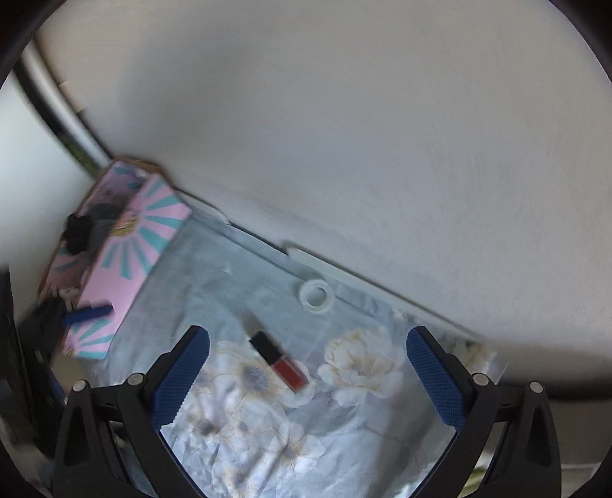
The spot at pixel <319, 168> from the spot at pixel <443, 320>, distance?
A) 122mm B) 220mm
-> B) 220mm
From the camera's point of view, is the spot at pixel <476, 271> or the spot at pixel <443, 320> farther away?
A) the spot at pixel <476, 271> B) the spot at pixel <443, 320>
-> B) the spot at pixel <443, 320>
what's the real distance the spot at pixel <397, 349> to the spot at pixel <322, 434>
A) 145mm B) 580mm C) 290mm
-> A) 145mm
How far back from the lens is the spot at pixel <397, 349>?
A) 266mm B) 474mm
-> A) 266mm
